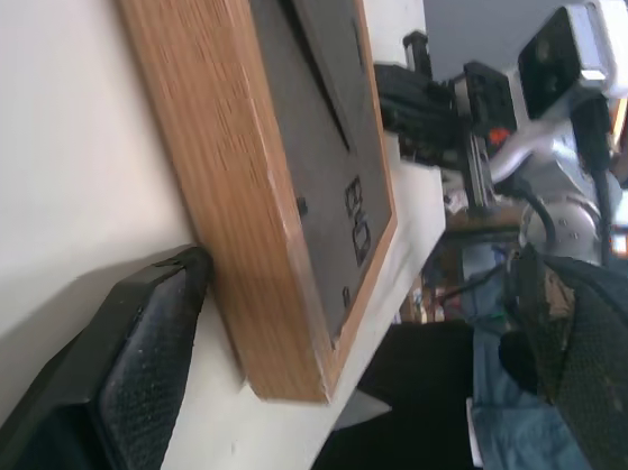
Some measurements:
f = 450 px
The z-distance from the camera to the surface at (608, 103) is 18.8 cm.
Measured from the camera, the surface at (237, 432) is 11.5 cm away.
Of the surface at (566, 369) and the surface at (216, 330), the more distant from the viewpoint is the surface at (216, 330).
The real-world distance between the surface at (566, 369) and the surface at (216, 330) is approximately 7.6 cm.
